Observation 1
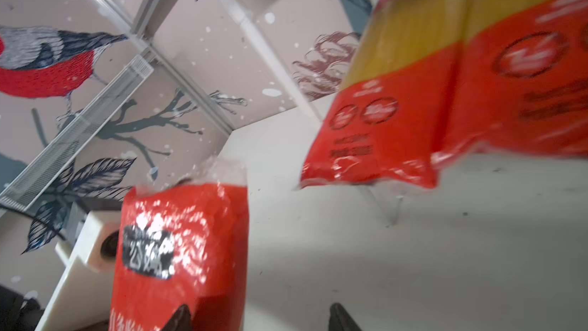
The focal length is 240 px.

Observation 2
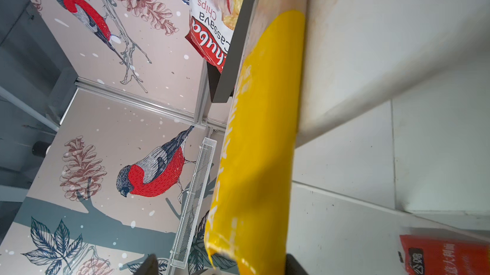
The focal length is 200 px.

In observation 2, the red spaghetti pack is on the right.
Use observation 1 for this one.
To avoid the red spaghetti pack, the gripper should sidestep right.
